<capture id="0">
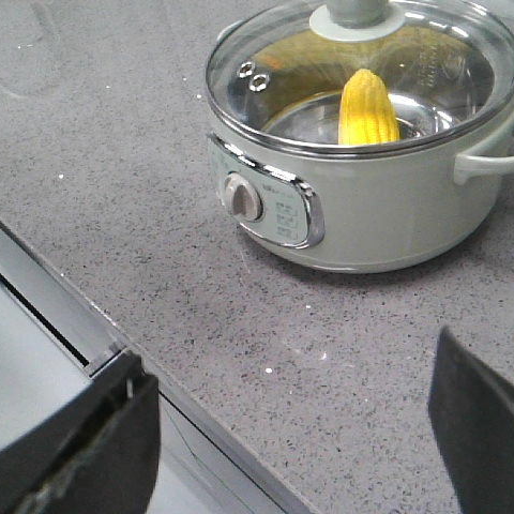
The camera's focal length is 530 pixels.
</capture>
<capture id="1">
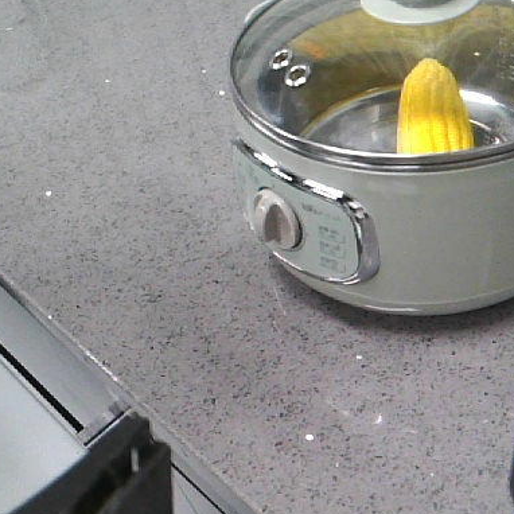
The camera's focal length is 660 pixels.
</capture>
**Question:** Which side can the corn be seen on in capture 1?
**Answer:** right

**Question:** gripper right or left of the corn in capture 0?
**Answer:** left

